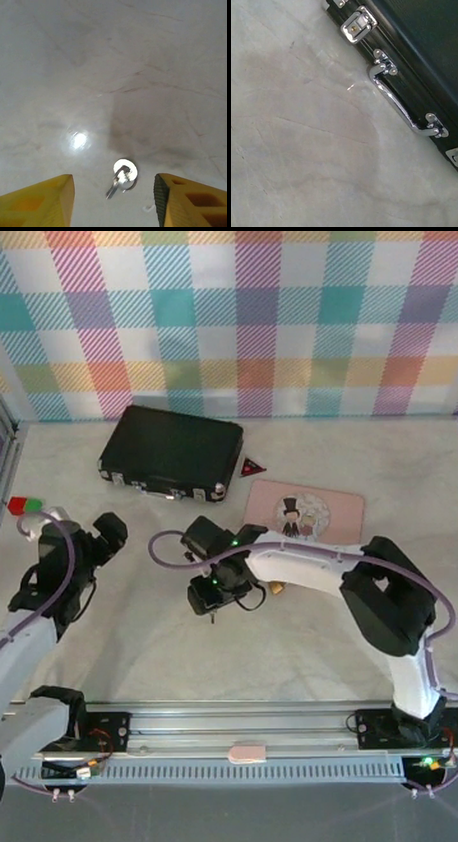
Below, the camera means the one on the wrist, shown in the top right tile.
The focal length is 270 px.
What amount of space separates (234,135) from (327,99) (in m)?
0.099

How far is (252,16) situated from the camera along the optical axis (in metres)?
0.262

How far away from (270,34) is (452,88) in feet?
0.645

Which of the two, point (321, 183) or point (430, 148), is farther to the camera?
point (430, 148)

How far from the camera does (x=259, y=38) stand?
10.13 inches

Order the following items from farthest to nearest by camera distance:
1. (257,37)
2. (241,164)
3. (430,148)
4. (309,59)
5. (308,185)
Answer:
(430,148), (309,59), (257,37), (308,185), (241,164)

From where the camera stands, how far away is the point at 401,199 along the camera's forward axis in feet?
0.944

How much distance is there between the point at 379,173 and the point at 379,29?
151 millimetres

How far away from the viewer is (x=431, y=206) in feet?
1.013

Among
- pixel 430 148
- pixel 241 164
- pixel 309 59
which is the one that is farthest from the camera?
pixel 430 148

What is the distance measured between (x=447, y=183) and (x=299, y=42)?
0.247 meters

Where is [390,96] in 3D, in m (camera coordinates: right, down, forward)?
(0.054, -0.021, 0.321)

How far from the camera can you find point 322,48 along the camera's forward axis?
297 millimetres

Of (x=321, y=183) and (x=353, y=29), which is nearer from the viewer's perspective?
(x=321, y=183)

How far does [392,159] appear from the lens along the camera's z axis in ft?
0.982

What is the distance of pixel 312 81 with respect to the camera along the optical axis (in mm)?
275

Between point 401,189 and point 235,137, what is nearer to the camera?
point 235,137

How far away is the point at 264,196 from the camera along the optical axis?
21.1 centimetres

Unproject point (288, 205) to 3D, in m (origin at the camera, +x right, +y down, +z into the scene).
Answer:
(-0.046, 0.075, 0.219)

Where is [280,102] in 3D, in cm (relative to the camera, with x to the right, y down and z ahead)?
(-5.9, -1.0, 24.7)

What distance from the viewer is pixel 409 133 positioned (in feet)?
1.082

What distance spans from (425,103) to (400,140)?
0.052 m

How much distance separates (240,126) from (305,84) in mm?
78
